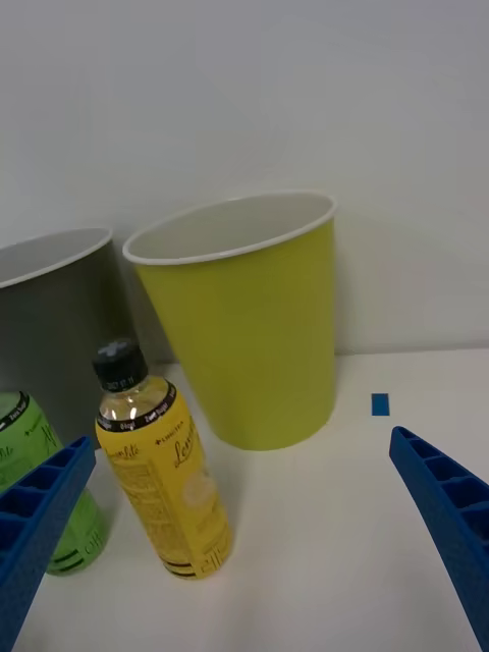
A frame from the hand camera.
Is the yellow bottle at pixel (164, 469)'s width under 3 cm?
no

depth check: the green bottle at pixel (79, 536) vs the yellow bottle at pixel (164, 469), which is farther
the green bottle

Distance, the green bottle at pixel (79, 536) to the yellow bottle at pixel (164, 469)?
0.146 m

